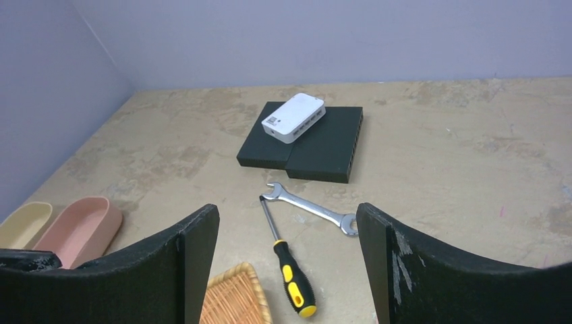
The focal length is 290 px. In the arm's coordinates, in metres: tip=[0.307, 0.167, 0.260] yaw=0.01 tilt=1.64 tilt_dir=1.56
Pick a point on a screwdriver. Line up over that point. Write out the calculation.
Screwdriver: at (297, 283)
Spot straight below the gripper: below the picture
Gap right in the picture ≈ -0.044 m
Gap up in the picture ≈ 0.066 m
Picture right, in the arm's axes = (cos(yaw), sin(yaw)) = (cos(0.01), sin(0.01)) = (1.000, 0.010)
Picture up, in the arm's axes = (-sin(yaw), cos(yaw)) = (-0.010, 1.000)
Move = gap right * picture right + gap up * picture up = -0.044 * (1.000, 0.010) + 0.066 * (-0.010, 1.000) = (-0.045, 0.066) m
Target = tip + move = (0.307, 0.167) + (-0.045, 0.066) = (0.262, 0.233) m
Length of the move = sqrt((-0.045)^2 + 0.066^2) = 0.080 m
Lined up before moving (within 0.02 m)? 0.080 >= 0.02, so no
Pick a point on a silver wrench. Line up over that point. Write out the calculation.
Silver wrench: at (342, 219)
Spot straight below the gripper: below the picture
Gap right in the picture ≈ 0.018 m
Gap up in the picture ≈ 0.159 m
Picture right, in the arm's axes = (cos(yaw), sin(yaw)) = (cos(0.01), sin(0.01)) = (1.000, 0.010)
Picture up, in the arm's axes = (-sin(yaw), cos(yaw)) = (-0.010, 1.000)
Move = gap right * picture right + gap up * picture up = 0.018 * (1.000, 0.010) + 0.159 * (-0.010, 1.000) = (0.016, 0.159) m
Target = tip + move = (0.307, 0.167) + (0.016, 0.159) = (0.323, 0.326) m
Length of the move = sqrt(0.016^2 + 0.159^2) = 0.160 m
Lined up before moving (within 0.02 m)? 0.160 >= 0.02, so no
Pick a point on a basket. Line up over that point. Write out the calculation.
Basket: at (235, 304)
Spot straight below the gripper: below the picture
Gap right in the picture ≈ -0.122 m
Gap up in the picture ≈ 0.054 m
Picture right, in the arm's axes = (cos(yaw), sin(yaw)) = (cos(0.01), sin(0.01)) = (1.000, 0.010)
Picture up, in the arm's axes = (-sin(yaw), cos(yaw)) = (-0.010, 1.000)
Move = gap right * picture right + gap up * picture up = -0.122 * (1.000, 0.010) + 0.054 * (-0.010, 1.000) = (-0.123, 0.053) m
Target = tip + move = (0.307, 0.167) + (-0.123, 0.053) = (0.184, 0.220) m
Length of the move = sqrt((-0.123)^2 + 0.053^2) = 0.134 m
Lined up before moving (within 0.02 m)? 0.134 >= 0.02, so no
